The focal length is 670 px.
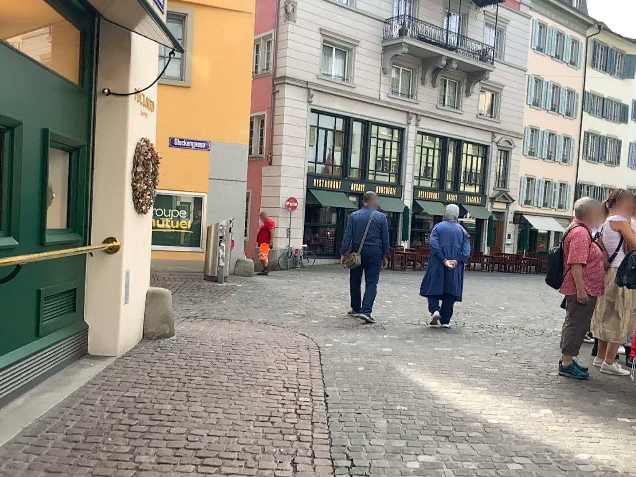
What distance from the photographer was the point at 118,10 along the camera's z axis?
14.7 ft

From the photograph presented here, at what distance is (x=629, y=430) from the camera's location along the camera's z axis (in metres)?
4.24

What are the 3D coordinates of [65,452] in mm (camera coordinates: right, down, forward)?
(-1340, 1136, 3535)

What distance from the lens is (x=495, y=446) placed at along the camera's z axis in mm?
3933

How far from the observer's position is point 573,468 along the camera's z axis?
3577mm

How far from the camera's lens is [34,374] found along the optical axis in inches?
176

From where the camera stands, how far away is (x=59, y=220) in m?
4.92

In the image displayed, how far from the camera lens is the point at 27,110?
4320 mm

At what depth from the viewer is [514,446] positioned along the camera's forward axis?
3.93 m

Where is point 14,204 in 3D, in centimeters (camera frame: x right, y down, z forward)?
(-190, -21, 422)

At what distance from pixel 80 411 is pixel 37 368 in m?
0.57

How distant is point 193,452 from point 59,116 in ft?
8.73

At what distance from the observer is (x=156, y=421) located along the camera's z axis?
164 inches

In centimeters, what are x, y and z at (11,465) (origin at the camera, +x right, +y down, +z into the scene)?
(-152, 113, 331)
